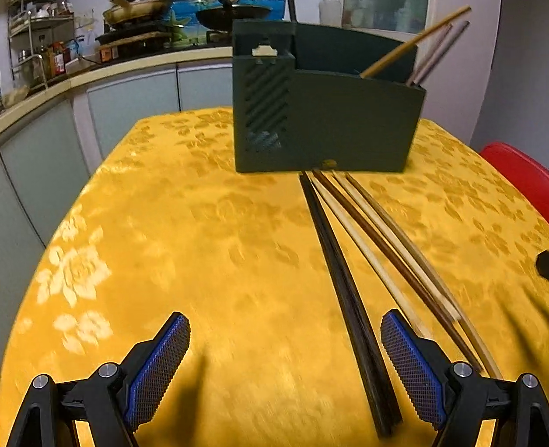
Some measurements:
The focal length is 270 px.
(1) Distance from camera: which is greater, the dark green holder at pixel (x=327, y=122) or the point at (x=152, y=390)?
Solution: The dark green holder at pixel (x=327, y=122)
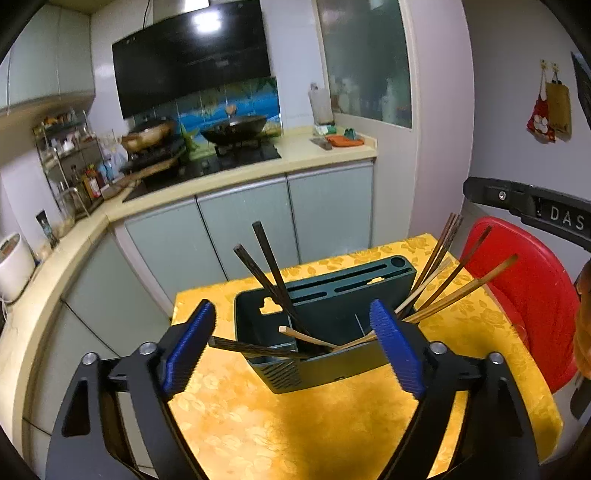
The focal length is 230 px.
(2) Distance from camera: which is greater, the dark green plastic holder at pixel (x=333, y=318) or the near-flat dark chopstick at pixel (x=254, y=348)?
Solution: The dark green plastic holder
